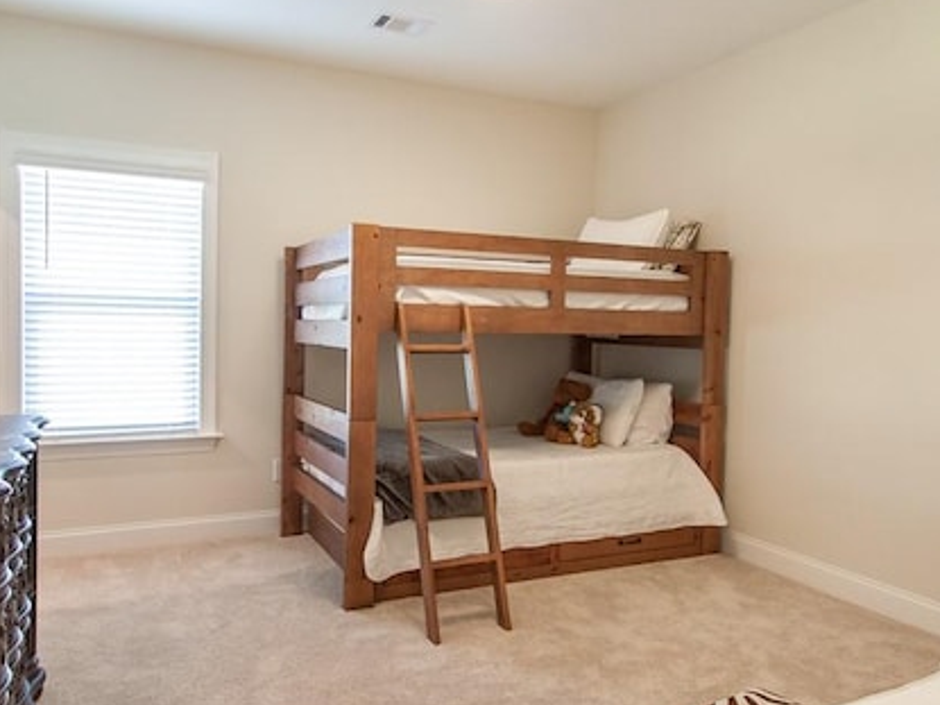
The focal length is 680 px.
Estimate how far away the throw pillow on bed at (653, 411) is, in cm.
374.0
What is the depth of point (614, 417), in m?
3.742
